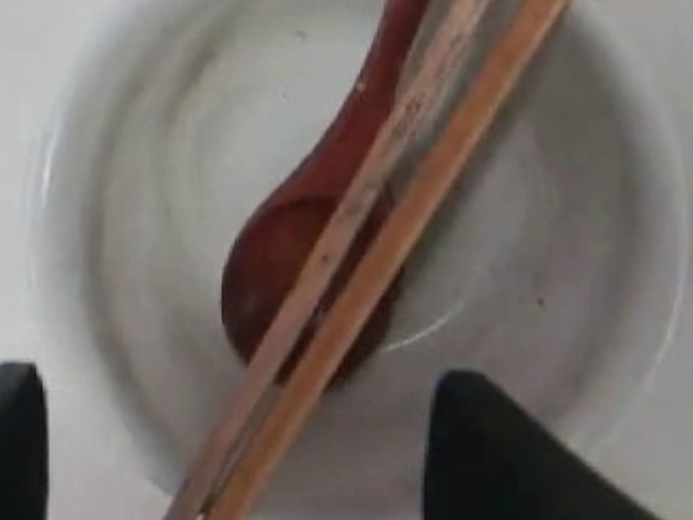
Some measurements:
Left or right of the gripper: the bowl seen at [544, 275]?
right
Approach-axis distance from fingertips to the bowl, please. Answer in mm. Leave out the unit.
112
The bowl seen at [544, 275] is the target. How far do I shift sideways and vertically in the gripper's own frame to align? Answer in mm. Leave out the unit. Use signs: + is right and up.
(75, -29)
